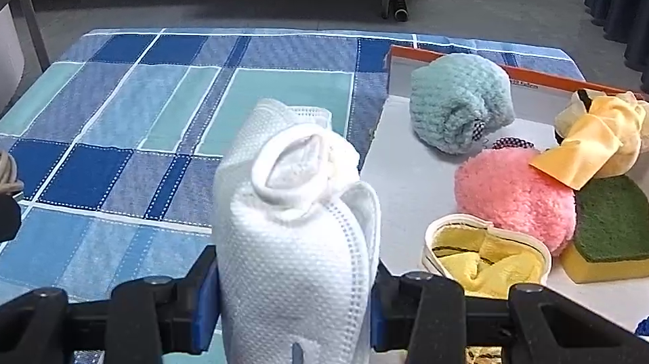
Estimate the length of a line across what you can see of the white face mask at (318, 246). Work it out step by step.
Real size: about 3.6 cm
Edge pixels: (216, 246), (379, 246)
Size in pixels = 379 - 216 = 163 px
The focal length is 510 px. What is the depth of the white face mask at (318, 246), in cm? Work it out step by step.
Distance = focal length * real size / size in pixels = 510 * 3.6 / 163 = 11.3 cm
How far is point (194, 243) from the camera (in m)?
0.32
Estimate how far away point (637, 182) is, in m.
0.30
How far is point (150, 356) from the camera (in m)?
0.07
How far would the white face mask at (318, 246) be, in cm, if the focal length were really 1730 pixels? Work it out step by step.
Distance = focal length * real size / size in pixels = 1730 * 3.6 / 163 = 38.2 cm
